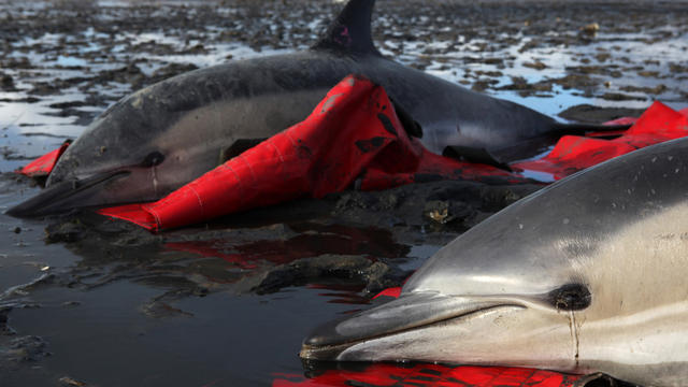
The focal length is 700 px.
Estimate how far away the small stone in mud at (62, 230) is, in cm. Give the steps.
Endpoints: (45, 231), (85, 230)
True size: about 25.8 cm
Apparent size = sqrt((85 - 45)^2 + (231 - 230)^2) = 40 px
Distance = focal length * true size / apparent size = 700 * 25.8 / 40 = 451.5 cm
